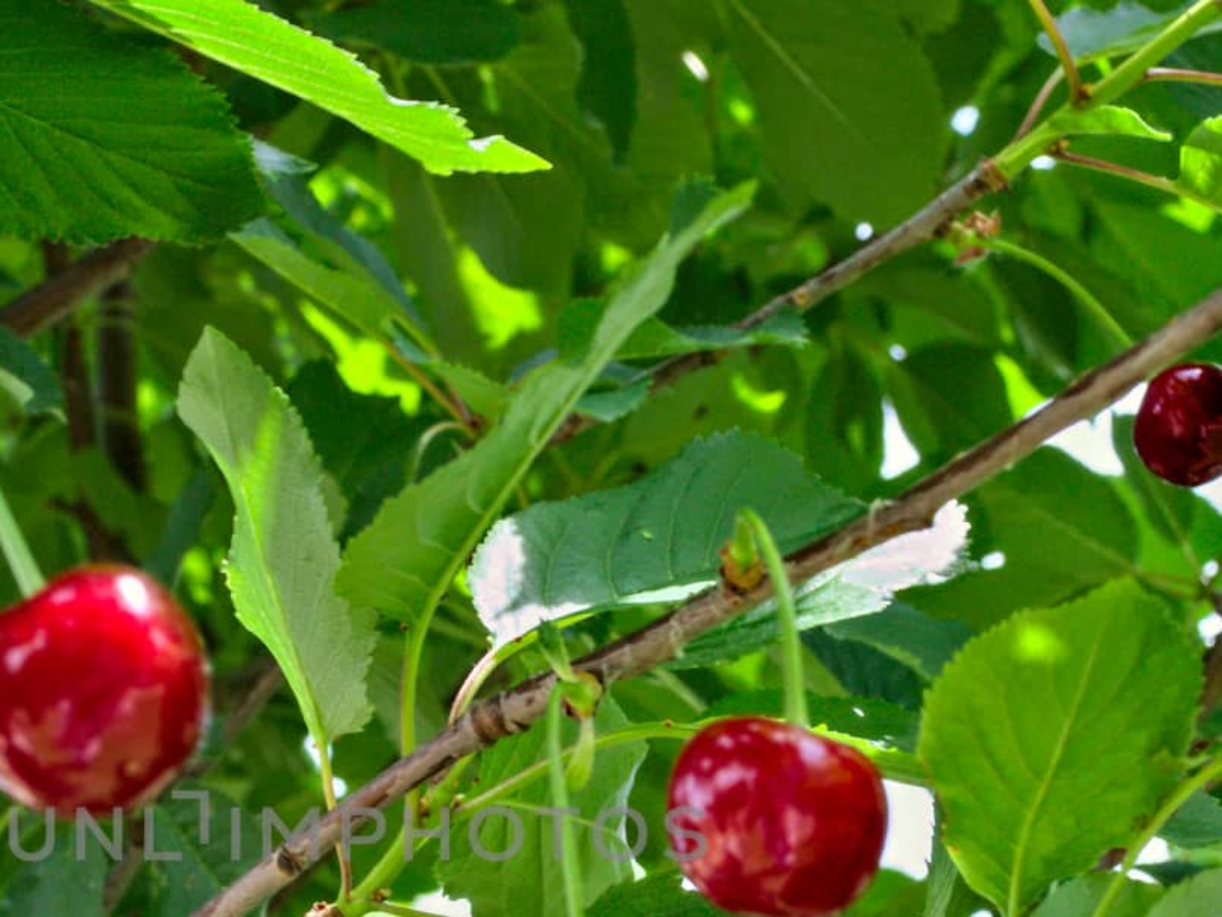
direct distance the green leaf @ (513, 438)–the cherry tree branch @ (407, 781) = 1.4 in
